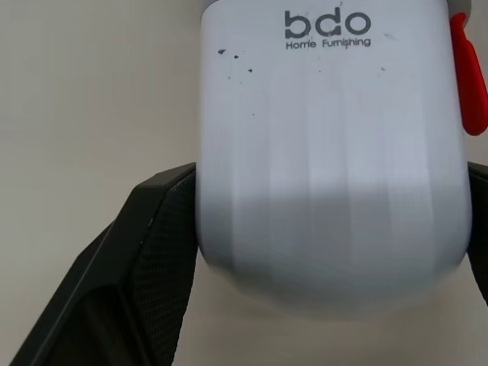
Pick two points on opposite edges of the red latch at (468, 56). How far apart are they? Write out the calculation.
Physical span ~ 3.1 cm
Endpoints: (462, 12), (479, 134)
Span in the image = sqrt((479 - 462)**2 + (134 - 12)**2) = 123 px
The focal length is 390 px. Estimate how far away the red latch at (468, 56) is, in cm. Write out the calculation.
Distance = focal length * physical span / span in the image = 390 * 3.1 / 123 = 9.8 cm
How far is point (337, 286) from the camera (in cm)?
7.4
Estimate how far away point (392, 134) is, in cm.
8.0
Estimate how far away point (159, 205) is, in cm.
7.2
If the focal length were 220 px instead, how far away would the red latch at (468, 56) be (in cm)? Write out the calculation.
Distance = focal length * physical span / span in the image = 220 * 3.1 / 123 = 5.5 cm
